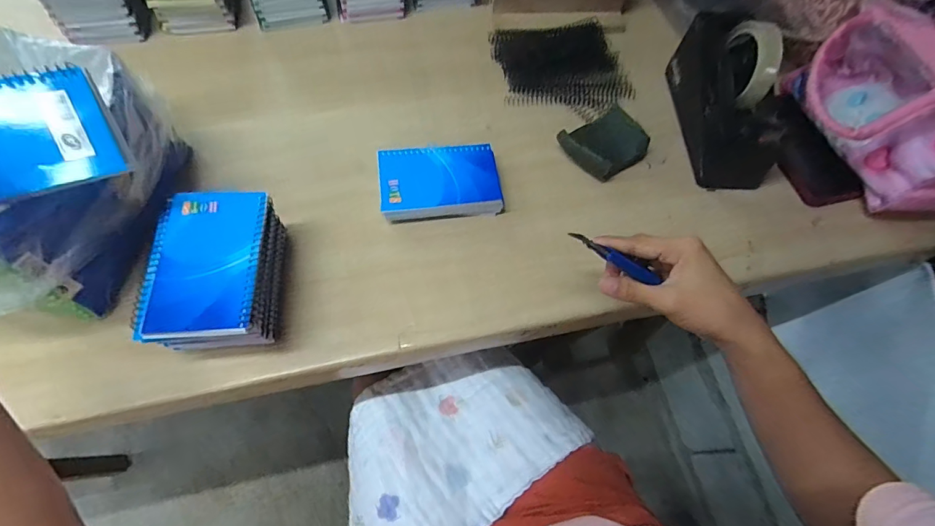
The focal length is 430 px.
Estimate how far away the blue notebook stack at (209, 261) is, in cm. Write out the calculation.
Opposite edges: (209, 191), (209, 348)
Real size: about 14.4 cm
Apparent size = 348 - 191 = 157 px
Depth = focal length * real size / apparent size = 430 * 14.4 / 157 = 39.4 cm
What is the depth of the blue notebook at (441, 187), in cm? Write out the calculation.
Opposite edges: (379, 188), (500, 180)
Real size: about 13.7 cm
Apparent size = sqrt((500 - 379)^2 + (188 - 180)^2) = 121 px
Depth = focal length * real size / apparent size = 430 * 13.7 / 121 = 48.7 cm
